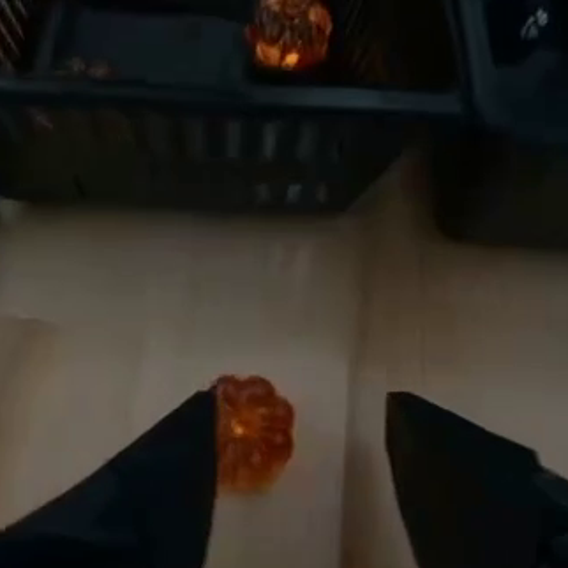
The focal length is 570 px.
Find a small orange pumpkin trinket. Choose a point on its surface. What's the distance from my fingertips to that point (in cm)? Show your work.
Where the fingertips would meet: at (316, 422), depth ≈ 11.0 cm
Small orange pumpkin trinket: at (253, 408), depth ≈ 11.5 cm
Ahead = object depth - fingertip depth = 11.5 - 11.0 = 0.5 cm
Right of the fingertips ≈ -1.2 cm
Down from the fingertips ≈ -0.2 cm
Straight-line distance = sqrt(ahead^2 + right^2 + down^2) = sqrt(0.5^2 + (-1.2)^2 + (-0.2)^2) = 1.3 cm
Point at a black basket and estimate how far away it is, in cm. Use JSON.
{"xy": [159, 126], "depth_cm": 10.7}
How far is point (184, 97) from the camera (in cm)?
9.6
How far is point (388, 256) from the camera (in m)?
0.145
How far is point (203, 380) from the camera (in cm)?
12.9
